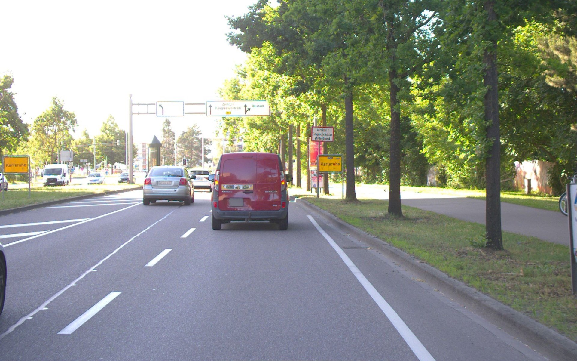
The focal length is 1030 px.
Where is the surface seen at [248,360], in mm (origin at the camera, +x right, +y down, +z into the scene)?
(-294, 1412, 7989)

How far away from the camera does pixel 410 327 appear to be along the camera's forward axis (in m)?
9.58

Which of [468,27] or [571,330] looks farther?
[468,27]

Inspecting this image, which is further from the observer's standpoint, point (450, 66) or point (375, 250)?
point (450, 66)

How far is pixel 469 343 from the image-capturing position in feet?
28.7

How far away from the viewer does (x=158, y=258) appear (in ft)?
52.8

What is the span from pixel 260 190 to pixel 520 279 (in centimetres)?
1097

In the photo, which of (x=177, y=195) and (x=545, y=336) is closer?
(x=545, y=336)

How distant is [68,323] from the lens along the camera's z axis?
9657 mm

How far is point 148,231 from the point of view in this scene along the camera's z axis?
22238 mm

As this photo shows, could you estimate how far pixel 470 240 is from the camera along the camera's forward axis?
17981 mm

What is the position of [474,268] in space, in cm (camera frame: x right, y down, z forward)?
(237, 115, 1305)

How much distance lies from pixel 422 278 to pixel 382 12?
10637 mm

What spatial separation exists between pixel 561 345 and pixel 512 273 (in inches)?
185

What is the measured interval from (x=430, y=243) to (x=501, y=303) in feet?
22.8

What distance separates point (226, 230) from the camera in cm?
2265

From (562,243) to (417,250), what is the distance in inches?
124

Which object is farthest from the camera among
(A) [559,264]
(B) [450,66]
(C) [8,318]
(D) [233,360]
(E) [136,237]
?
(B) [450,66]

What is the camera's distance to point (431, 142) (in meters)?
79.2

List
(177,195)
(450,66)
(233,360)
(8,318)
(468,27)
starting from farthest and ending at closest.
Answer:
(177,195) > (450,66) > (468,27) > (8,318) > (233,360)

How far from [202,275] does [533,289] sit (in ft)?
15.3

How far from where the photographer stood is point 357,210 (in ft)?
94.3

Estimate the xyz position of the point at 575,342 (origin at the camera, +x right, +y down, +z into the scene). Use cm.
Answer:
(225, 128, 804)
